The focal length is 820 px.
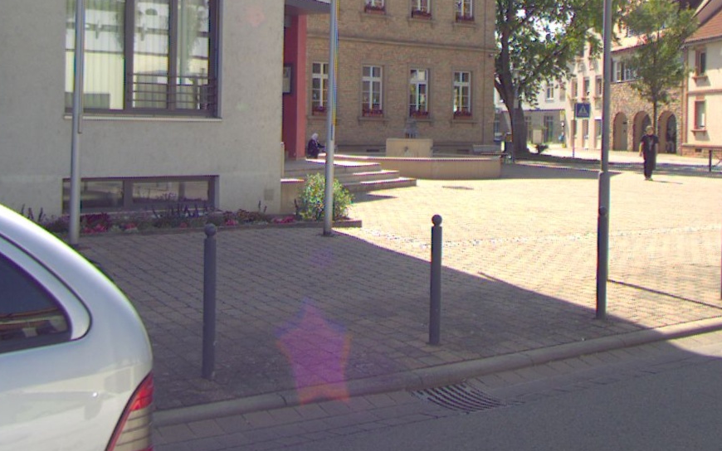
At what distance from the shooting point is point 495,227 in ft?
39.2

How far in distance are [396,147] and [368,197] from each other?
460 inches

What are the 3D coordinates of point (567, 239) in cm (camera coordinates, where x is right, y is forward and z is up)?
(268, 1111, -15)

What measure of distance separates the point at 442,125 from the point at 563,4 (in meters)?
10.5

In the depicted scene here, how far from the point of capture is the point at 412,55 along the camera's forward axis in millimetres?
35347

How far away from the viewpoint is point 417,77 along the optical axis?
119 feet

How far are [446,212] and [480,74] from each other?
1009 inches

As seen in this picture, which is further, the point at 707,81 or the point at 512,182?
the point at 707,81

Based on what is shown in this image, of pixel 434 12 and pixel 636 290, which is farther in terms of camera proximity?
pixel 434 12

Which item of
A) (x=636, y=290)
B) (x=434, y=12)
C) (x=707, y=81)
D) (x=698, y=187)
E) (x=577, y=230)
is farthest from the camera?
(x=707, y=81)

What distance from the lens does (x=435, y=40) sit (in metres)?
35.9

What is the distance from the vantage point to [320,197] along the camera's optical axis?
1070 centimetres

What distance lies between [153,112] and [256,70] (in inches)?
72.2

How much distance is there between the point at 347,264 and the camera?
28.1 ft

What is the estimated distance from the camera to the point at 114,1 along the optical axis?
11428 millimetres

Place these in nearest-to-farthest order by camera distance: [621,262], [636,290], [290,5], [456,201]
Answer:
[636,290]
[621,262]
[456,201]
[290,5]

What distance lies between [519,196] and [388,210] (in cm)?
421

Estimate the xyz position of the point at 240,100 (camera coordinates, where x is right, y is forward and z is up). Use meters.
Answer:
(-1.86, 12.28, 1.83)

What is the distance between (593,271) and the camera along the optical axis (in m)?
8.66

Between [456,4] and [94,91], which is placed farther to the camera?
[456,4]

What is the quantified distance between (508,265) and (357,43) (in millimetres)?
25741

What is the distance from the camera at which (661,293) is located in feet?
26.1

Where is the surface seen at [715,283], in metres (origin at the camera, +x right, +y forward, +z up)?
(3.29, 8.10, -0.49)
